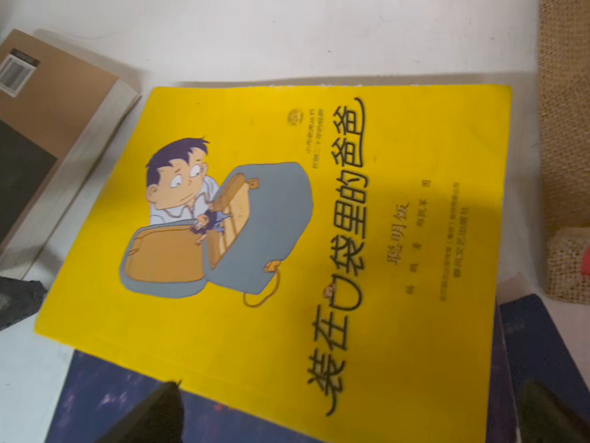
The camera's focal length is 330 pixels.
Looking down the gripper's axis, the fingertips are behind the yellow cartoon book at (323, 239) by 3 in.
